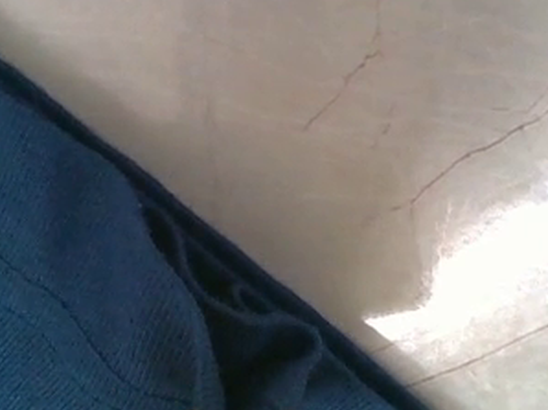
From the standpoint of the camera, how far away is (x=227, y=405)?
83 mm

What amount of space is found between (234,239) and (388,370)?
0.097ft

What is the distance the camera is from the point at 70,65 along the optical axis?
85 mm

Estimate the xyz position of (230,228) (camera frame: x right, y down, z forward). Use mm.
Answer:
(-6, 3, 95)

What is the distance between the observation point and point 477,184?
3.43 inches

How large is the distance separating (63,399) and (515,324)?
0.061 metres

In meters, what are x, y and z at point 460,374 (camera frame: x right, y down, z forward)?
(0.026, 0.023, 0.102)

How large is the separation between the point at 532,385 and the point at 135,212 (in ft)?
0.194

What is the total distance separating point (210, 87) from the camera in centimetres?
8.5

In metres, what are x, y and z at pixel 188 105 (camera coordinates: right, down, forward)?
(-0.010, -0.012, 0.086)

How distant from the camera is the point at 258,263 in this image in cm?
9.7

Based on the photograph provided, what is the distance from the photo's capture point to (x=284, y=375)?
8.7 centimetres

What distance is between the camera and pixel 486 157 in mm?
85

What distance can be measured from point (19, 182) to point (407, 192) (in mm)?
47

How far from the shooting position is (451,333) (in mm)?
99

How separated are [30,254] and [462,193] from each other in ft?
0.174

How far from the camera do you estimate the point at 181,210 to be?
9.3 centimetres

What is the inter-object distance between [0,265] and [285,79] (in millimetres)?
42
